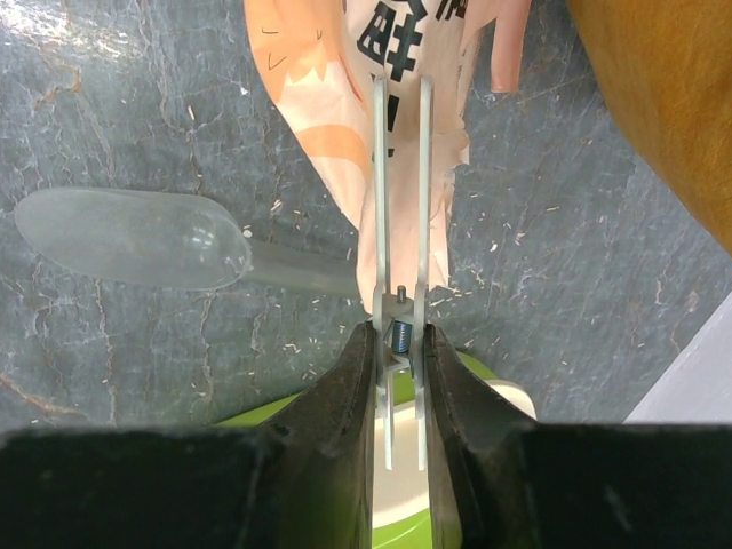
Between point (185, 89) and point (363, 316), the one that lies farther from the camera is point (363, 316).
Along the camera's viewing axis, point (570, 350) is 52.8 cm out.
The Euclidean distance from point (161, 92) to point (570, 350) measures 45.7 cm.
